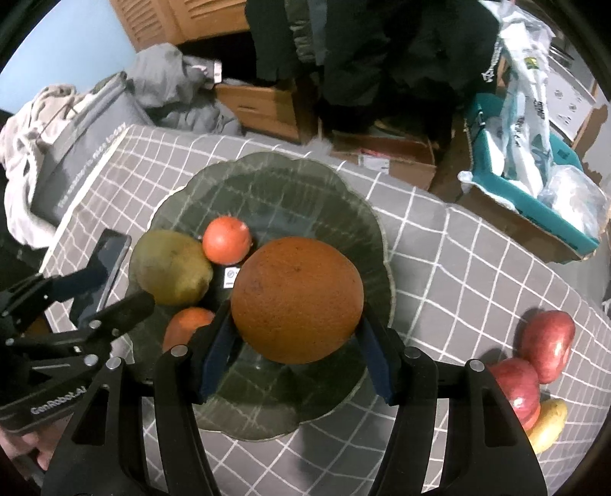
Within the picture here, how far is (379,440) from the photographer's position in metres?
0.13

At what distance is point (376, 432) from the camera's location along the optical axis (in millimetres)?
133

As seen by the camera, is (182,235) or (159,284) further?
(182,235)

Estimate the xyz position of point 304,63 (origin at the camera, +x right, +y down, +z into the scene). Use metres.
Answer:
(0.018, -0.370, 0.370)

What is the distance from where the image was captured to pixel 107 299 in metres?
0.24

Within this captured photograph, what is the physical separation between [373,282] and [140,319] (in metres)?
0.15

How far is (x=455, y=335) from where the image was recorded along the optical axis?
157 millimetres

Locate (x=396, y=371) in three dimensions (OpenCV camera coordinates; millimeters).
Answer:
(33, 41, 64)

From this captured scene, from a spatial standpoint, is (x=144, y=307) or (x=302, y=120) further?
(x=302, y=120)

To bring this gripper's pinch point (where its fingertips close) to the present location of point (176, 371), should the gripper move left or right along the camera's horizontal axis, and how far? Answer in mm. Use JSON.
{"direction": "left", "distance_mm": 39}

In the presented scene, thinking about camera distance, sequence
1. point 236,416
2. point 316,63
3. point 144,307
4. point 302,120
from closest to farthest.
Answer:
point 144,307 < point 236,416 < point 316,63 < point 302,120

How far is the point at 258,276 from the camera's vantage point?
3.80 inches

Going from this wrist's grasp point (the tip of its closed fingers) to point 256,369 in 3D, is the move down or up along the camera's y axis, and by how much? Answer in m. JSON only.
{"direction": "down", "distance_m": 0.070}

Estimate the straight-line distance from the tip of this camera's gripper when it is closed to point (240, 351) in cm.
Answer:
10.0

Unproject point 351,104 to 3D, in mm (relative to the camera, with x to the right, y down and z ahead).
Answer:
(101, -260, 366)

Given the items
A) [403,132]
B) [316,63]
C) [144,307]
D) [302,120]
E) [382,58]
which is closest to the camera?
[144,307]

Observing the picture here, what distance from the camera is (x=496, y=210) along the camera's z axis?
0.28m

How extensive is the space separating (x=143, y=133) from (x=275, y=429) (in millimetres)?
467

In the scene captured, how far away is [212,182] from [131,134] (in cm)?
28.8

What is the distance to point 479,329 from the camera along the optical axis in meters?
0.16

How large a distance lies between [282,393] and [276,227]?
0.16 m

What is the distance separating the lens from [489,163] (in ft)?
0.79

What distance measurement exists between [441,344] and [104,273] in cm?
39.7

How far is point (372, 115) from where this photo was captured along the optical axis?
589 mm

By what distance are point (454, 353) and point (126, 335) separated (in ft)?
1.13

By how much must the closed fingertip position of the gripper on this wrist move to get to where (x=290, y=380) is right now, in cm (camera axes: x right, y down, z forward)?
(-0.5, 7.4, 4.3)

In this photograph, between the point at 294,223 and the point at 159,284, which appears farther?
the point at 294,223
